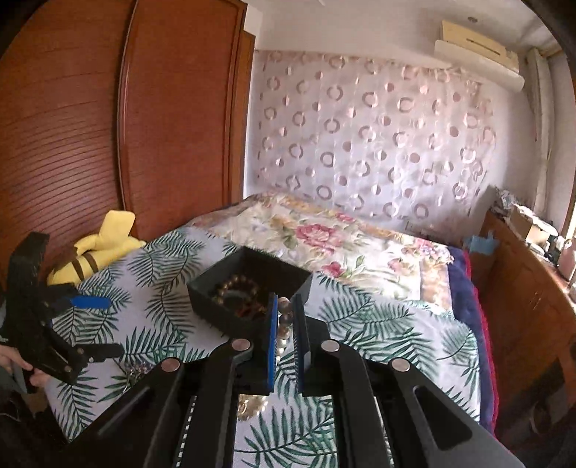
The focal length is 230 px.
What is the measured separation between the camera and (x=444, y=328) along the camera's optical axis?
0.289 m

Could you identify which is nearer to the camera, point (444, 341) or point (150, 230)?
point (444, 341)

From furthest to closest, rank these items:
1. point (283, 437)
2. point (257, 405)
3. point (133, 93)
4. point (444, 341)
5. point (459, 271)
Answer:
1. point (459, 271)
2. point (133, 93)
3. point (444, 341)
4. point (257, 405)
5. point (283, 437)

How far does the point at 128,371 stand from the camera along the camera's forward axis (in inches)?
7.48

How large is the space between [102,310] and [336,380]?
38.6 centimetres

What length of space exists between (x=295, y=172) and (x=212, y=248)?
6.160 ft

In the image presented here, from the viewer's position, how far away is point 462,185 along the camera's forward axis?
151.7 cm

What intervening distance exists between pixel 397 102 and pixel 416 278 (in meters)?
1.519

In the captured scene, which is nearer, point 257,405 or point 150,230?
point 257,405

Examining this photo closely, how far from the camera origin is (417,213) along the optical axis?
1822 mm

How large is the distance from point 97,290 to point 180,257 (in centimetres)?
18.9

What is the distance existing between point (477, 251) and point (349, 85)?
172.9cm

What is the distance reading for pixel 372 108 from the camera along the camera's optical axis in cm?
166.4

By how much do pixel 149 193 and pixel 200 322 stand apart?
874 mm

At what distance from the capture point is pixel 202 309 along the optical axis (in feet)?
0.917

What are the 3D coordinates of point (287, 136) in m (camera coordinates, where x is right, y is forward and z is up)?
(-0.004, 2.098, 0.964)

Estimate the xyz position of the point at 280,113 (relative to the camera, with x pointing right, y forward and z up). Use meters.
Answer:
(-0.068, 2.029, 1.197)

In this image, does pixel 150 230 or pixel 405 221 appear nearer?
pixel 150 230

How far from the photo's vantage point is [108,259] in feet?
1.792

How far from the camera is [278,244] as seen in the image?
3.436 ft

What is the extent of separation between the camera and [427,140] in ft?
5.094

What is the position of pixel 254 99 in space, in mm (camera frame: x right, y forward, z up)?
(-343, 2065, 1414)

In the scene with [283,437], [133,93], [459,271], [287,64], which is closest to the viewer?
[283,437]
